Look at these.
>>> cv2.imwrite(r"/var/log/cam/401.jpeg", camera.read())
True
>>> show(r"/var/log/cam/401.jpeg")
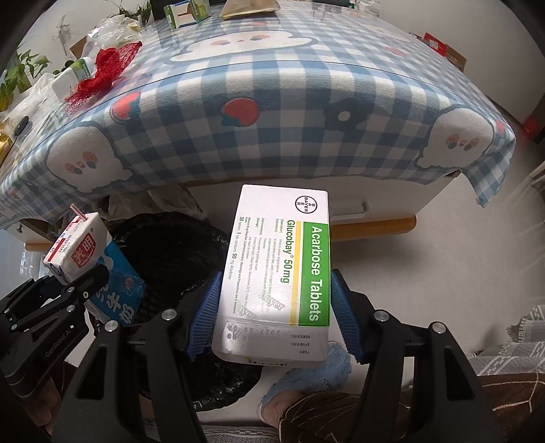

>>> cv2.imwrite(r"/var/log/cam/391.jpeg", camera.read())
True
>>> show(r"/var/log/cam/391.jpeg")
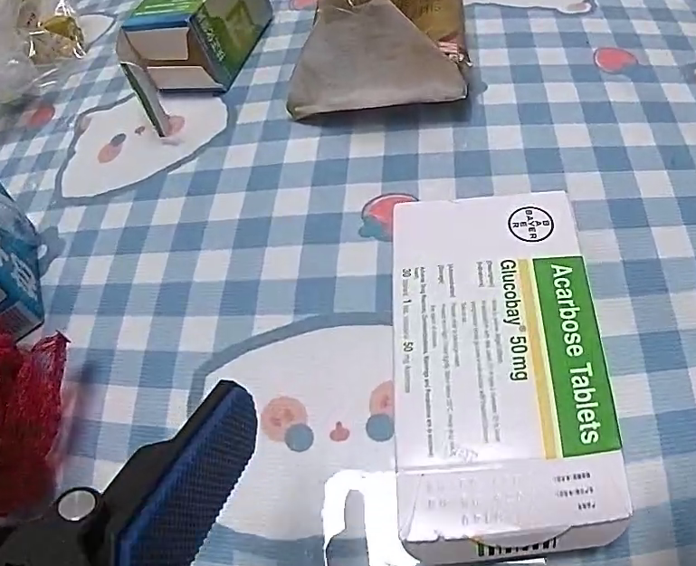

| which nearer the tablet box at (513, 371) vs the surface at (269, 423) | The tablet box at (513, 371). |
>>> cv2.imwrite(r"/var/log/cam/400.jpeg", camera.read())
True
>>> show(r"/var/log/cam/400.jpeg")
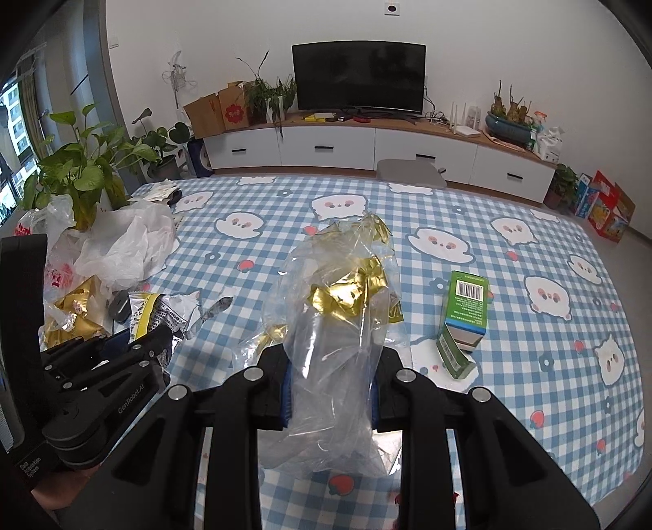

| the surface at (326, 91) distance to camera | 1.18m. |
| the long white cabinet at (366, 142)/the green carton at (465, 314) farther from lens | The long white cabinet. |
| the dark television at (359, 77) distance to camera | 1.09m. |
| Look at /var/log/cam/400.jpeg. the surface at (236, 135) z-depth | 1.34m. |
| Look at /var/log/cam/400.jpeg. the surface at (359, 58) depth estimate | 1.00m. |
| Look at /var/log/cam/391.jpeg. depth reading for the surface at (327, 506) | 0.16m. |
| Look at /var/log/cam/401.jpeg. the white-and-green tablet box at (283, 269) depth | 0.11m. |
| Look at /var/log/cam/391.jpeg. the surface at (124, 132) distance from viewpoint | 0.28m. |
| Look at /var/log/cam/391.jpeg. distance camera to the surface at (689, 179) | 0.19m. |
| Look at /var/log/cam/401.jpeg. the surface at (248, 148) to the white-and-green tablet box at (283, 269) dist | 0.09m. |
